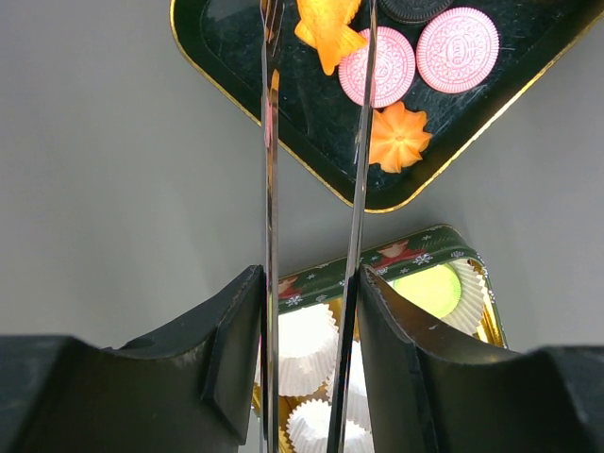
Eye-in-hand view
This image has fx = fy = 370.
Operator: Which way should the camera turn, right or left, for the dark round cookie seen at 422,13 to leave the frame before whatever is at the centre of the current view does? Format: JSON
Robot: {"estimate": "left"}
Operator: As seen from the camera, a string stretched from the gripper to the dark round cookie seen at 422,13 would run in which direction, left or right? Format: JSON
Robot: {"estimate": "right"}
